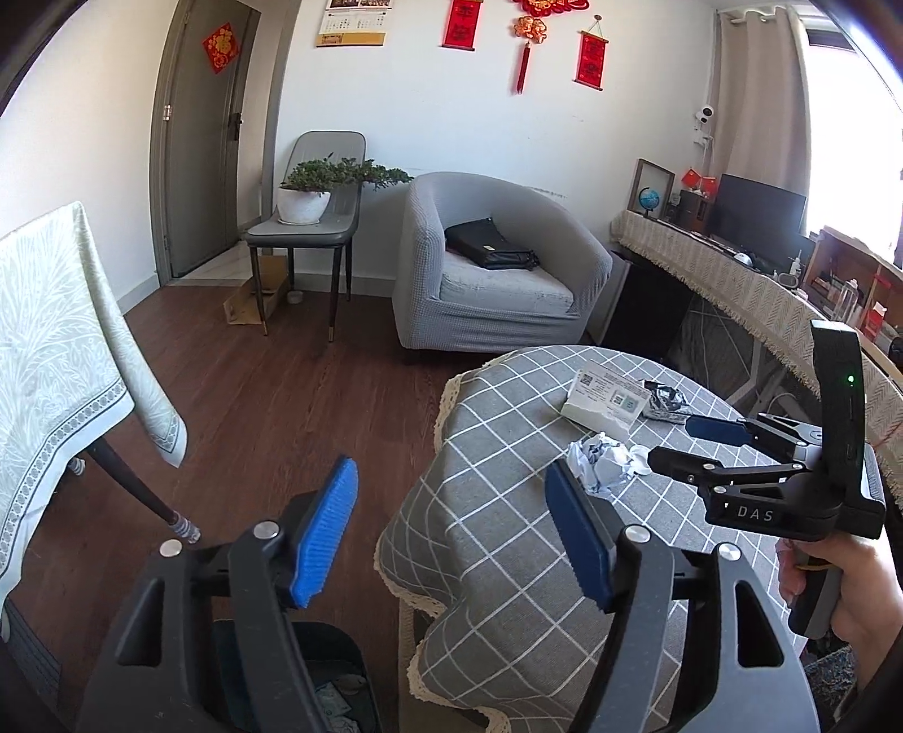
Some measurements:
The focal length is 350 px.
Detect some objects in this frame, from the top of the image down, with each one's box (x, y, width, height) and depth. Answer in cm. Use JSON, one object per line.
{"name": "gray chair", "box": [244, 131, 122, 211], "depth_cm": 114.1}
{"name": "potted green plant", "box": [277, 154, 135, 71], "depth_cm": 108.7}
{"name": "gray chair", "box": [393, 173, 219, 179], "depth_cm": 106.2}
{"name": "blue globe", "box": [638, 187, 23, 24], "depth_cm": 135.8}
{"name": "black leather bag", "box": [445, 218, 95, 52], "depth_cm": 127.5}
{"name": "cardboard box", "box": [223, 255, 66, 70], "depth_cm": 138.3}
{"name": "white paper box", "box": [561, 361, 90, 82], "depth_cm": 32.7}
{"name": "crumpled black plastic wrapper", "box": [642, 381, 51, 44], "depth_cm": 35.1}
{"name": "crumpled white paper", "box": [566, 432, 86, 68], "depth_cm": 24.5}

